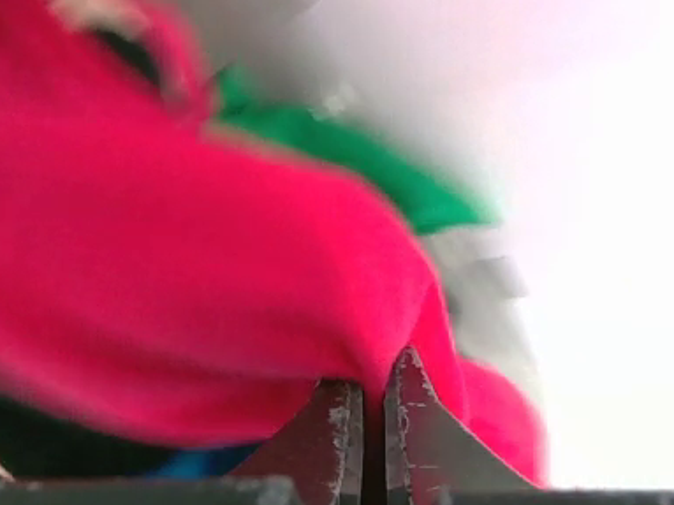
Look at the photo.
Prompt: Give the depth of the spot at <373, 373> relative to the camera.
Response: 11.9 centimeters

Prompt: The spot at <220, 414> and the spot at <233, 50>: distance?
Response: 28.1 centimeters

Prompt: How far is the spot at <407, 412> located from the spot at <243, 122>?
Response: 29.9 centimeters

